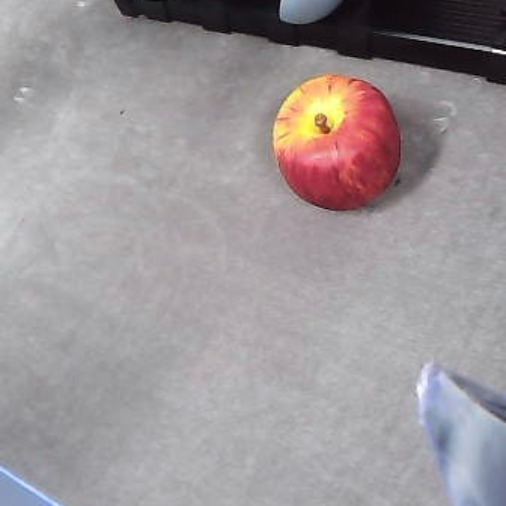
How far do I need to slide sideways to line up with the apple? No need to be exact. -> Right: 78 mm.
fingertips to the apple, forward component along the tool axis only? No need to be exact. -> 238 mm.
